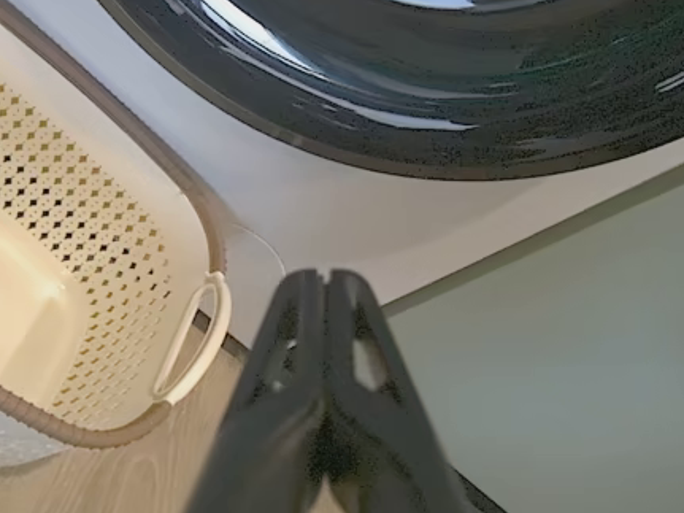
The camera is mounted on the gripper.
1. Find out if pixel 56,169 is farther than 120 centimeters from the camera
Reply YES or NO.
NO
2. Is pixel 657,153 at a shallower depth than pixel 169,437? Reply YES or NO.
YES
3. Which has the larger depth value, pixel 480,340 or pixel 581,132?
pixel 480,340
